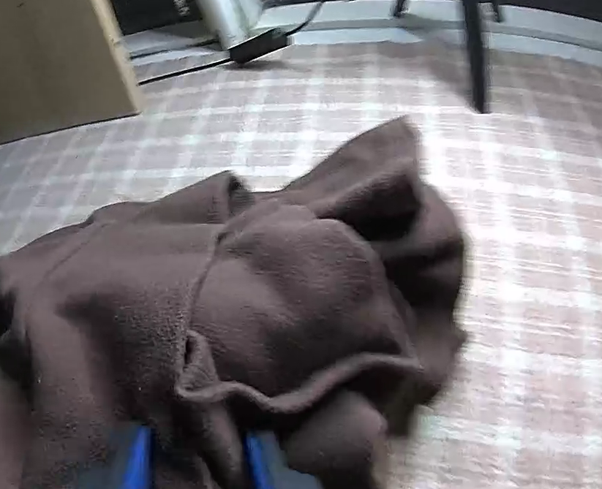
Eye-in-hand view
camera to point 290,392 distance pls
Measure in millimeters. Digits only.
125
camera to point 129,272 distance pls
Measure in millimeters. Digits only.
129
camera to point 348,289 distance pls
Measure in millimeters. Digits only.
129
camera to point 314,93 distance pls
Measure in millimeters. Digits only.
399
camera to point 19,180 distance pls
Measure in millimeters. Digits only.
385
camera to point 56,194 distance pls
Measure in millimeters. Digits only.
360
